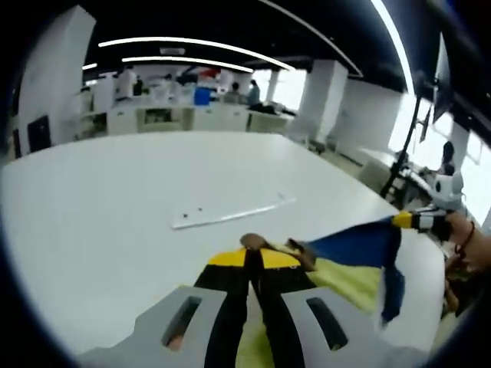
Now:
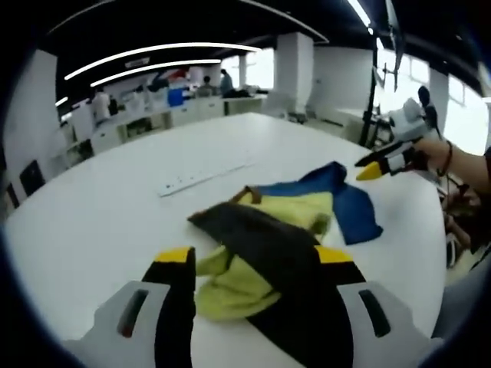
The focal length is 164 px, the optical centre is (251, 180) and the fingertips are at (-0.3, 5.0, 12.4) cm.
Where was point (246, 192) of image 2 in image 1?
[293, 248]
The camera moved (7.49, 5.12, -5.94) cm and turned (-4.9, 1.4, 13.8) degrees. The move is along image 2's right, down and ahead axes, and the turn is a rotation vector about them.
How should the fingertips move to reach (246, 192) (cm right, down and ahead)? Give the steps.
Match in image 1: (293, 248)
Lens distortion: too large to triangulate
Estimated depth ≈ 30.6 cm
Right of the camera ≈ -0.9 cm
Down from the camera ≈ 2.4 cm
Offset = (right, down, depth) − fingertips = (-0.9, 2.4, 30.6) − (-0.3, 5.0, 12.4) = (-0.6, -2.6, 18.2) cm
Between the fingers? no
